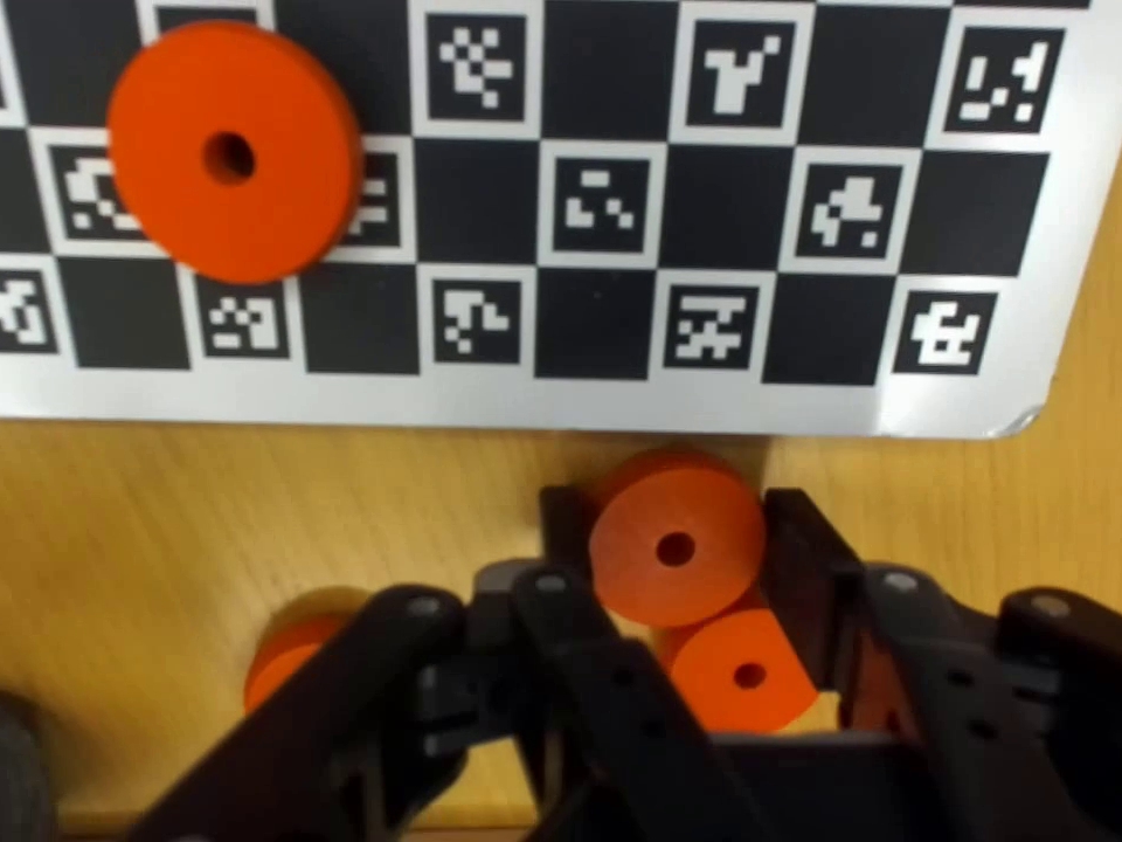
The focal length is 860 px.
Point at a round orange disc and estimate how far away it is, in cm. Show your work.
Position in the image: (290, 639)
Edges: (244, 690), (325, 615)
Size in the image = √((325 - 244)² + (690 - 615)²) = 110 px
Actual size ≈ 2.2 cm
Distance = focal length × actual size / size in the image = 860 × 2.2 / 110 = 17.2 cm
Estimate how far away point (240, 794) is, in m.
0.09
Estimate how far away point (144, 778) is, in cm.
20.1
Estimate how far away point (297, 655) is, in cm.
17.8
